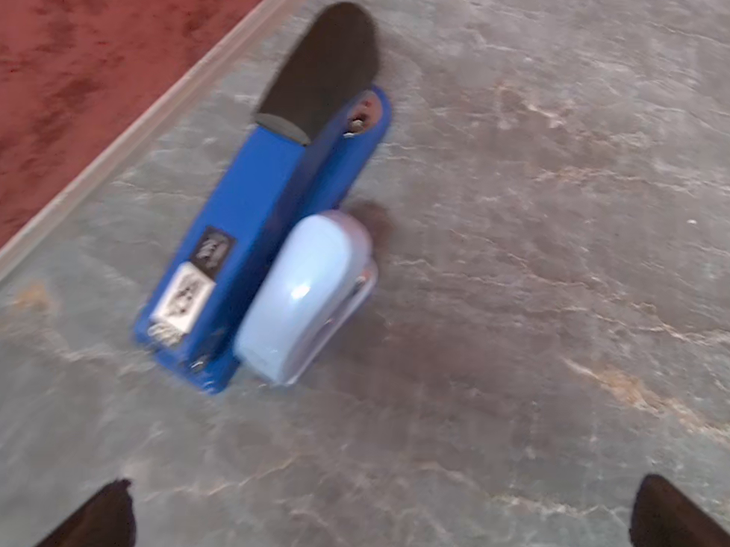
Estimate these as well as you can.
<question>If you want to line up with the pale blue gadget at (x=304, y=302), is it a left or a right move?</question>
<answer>left</answer>
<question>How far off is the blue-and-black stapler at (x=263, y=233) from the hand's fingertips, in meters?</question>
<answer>about 0.105 meters</answer>
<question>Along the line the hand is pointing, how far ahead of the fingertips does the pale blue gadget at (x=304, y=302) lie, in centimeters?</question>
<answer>about 8.2 centimeters</answer>
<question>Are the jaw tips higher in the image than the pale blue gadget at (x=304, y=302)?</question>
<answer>no</answer>
